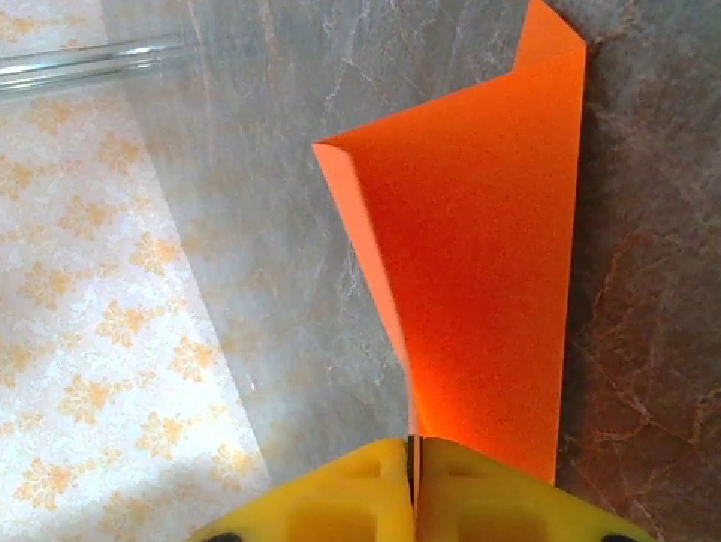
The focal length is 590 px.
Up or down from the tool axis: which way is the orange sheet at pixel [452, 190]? up
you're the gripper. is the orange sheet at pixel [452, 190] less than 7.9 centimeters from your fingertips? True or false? true
